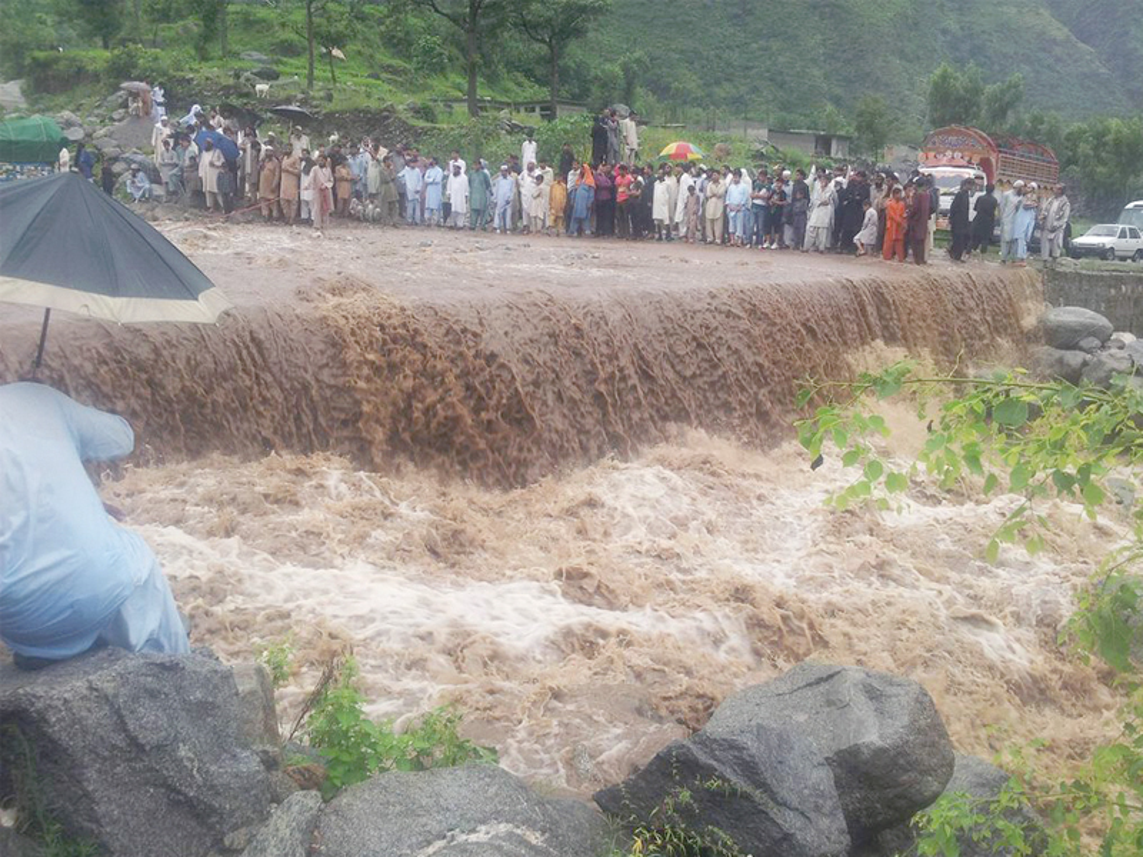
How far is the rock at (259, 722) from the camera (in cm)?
357.6
